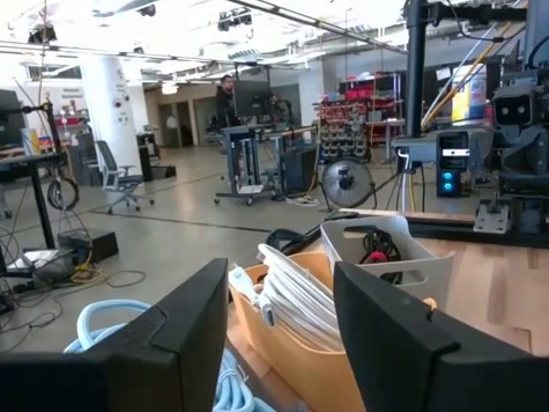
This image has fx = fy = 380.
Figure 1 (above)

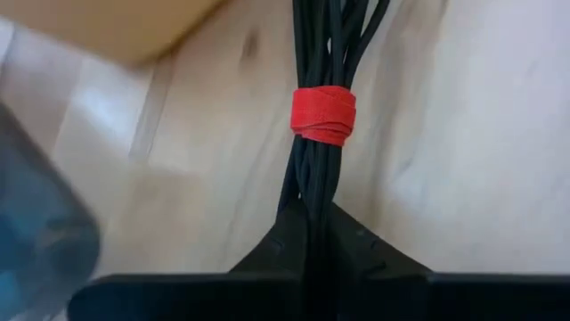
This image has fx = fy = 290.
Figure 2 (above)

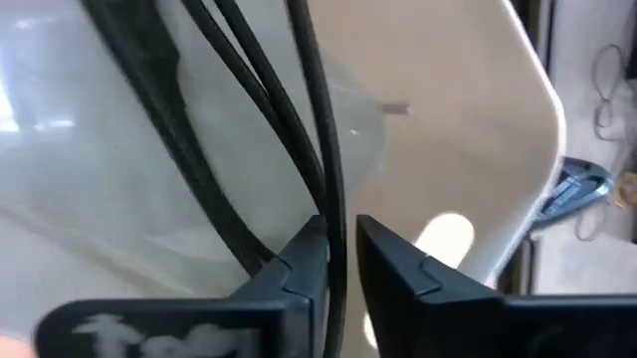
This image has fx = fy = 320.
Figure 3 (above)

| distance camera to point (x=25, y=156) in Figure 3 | 0.1 metres. |
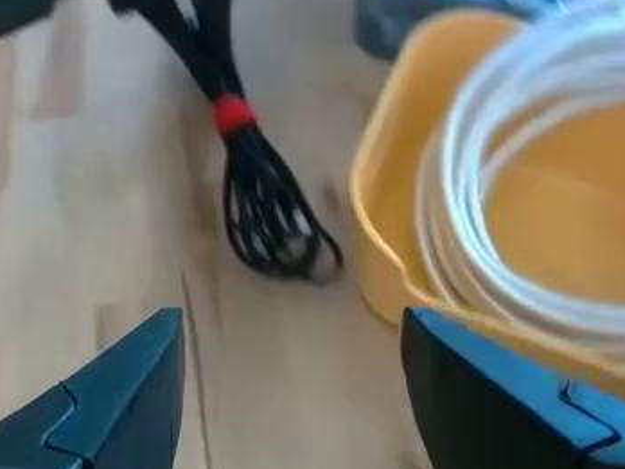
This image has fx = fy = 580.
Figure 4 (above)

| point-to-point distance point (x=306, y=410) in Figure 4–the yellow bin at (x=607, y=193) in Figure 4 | 0.2 metres. |
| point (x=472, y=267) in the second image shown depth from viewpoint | 0.1 metres. |
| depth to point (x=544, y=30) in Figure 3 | 0.2 metres. |
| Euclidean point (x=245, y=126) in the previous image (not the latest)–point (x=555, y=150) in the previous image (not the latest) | 0.1 metres. |
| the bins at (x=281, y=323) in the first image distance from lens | 0.4 metres. |
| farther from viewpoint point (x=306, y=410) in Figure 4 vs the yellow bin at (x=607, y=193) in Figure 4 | The yellow bin at (x=607, y=193) in Figure 4. |
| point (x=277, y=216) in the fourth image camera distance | 0.3 metres. |
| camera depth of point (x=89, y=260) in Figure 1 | 3.2 metres. |
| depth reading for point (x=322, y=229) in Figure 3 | 0.1 metres. |
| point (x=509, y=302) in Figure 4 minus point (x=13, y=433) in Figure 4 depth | 0.2 metres. |
